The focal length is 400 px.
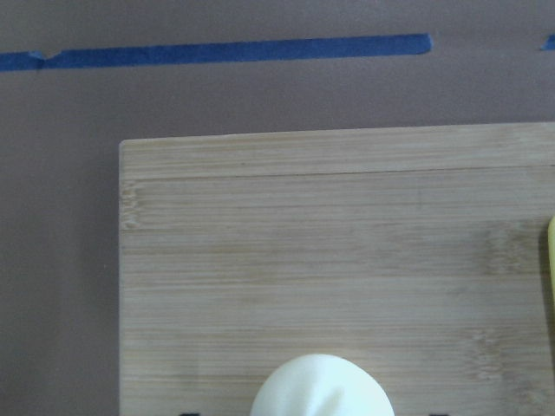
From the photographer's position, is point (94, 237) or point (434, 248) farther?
point (94, 237)

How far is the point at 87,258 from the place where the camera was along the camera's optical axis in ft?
0.656

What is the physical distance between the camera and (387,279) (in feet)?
0.570

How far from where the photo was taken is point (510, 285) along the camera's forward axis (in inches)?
6.69

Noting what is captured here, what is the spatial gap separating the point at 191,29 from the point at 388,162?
0.119 m

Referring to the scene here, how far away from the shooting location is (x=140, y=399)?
0.179 metres

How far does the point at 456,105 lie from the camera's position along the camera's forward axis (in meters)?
0.192

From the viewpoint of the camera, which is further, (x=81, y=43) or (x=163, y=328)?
(x=81, y=43)

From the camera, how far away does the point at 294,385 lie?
15.1 centimetres

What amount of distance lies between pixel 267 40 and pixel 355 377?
16.0 cm

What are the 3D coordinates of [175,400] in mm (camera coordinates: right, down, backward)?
(-46, 86, -178)

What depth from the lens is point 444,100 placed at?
19.2cm

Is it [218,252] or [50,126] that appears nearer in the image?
[218,252]

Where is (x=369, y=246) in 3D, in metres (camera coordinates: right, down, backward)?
(0.040, 0.017, -0.175)

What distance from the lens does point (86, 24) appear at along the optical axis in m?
0.206

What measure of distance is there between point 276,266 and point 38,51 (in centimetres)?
16.6

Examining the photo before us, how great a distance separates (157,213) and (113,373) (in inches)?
3.30

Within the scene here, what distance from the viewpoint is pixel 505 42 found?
19.2 centimetres

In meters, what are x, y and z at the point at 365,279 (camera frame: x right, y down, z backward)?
(0.038, 0.032, -0.174)

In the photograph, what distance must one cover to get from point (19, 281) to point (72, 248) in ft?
0.106

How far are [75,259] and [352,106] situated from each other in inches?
6.18
